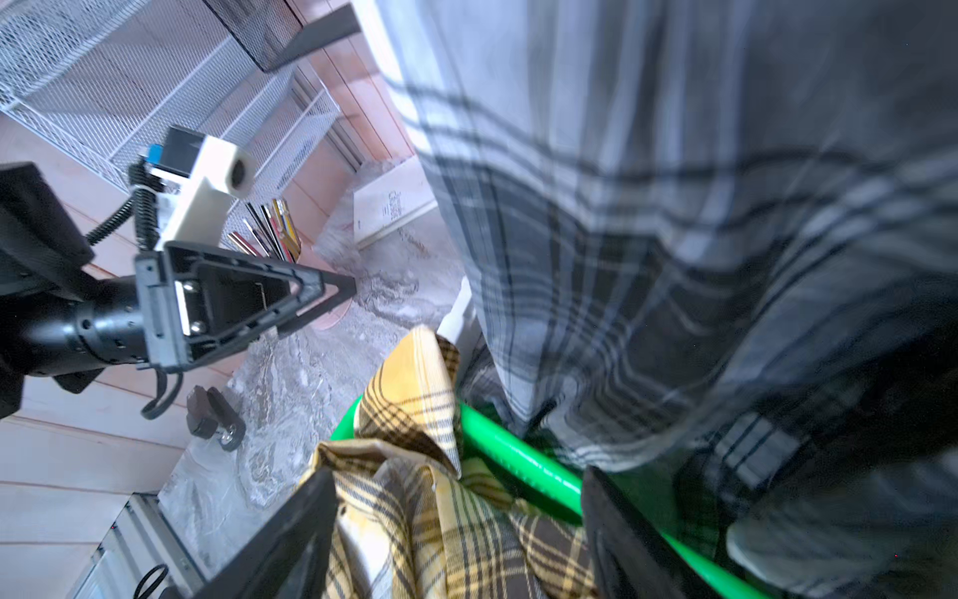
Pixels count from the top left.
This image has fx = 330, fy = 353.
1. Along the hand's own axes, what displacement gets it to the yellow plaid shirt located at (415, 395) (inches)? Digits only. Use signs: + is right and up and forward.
[-1.5, -4.0, 5.8]
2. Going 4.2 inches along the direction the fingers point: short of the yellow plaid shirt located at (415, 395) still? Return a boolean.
true
